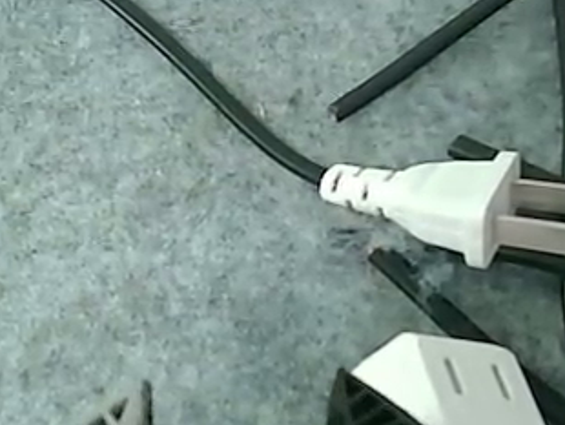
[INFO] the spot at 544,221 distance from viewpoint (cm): 16.3
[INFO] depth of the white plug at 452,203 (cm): 16.3
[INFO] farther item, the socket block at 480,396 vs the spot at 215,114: spot at 215,114
